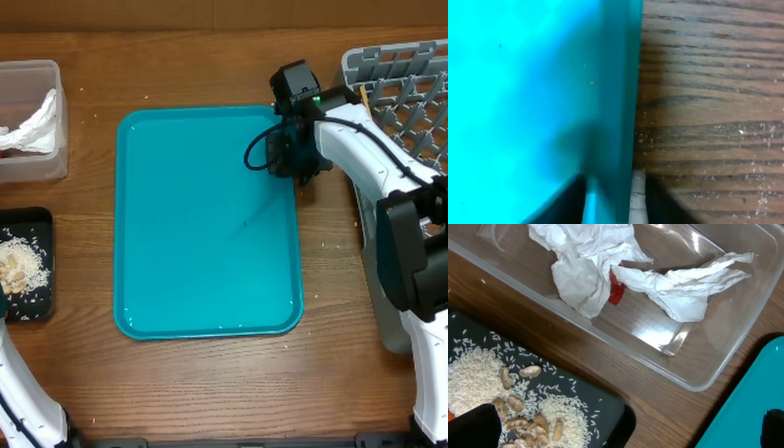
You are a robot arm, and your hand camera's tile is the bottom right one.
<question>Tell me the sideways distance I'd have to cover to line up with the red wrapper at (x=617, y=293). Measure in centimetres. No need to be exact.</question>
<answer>2 centimetres to the left</answer>
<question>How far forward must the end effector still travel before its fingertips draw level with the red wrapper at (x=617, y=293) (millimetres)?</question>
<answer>about 229 millimetres</answer>
